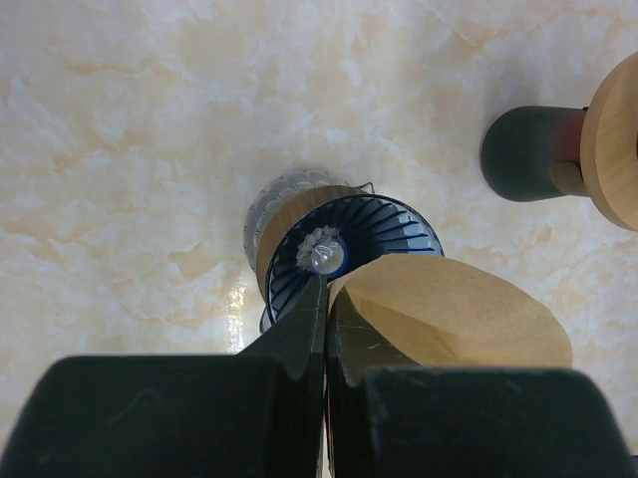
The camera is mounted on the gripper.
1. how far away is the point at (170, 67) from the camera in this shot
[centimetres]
30.4
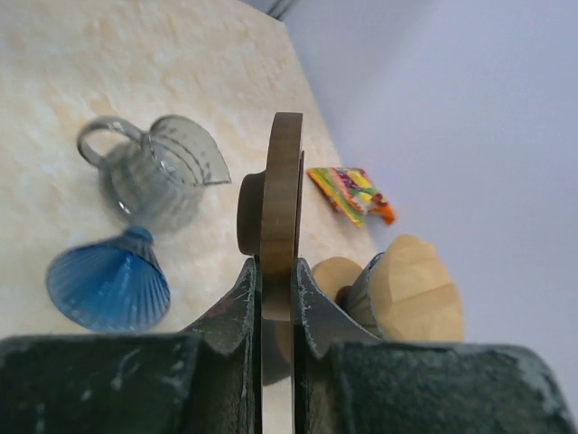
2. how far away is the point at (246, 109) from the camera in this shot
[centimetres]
58.1
